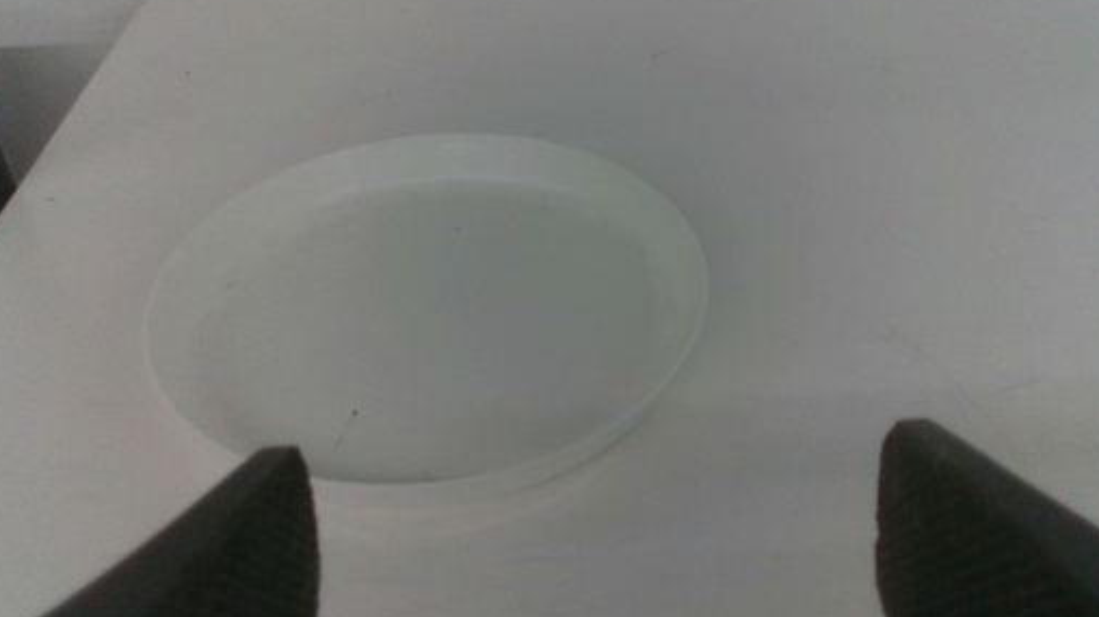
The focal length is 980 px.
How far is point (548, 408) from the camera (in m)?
0.306
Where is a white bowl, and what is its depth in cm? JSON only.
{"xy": [433, 306], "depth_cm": 34.7}
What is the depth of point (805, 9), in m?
0.558
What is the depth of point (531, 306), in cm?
34.6
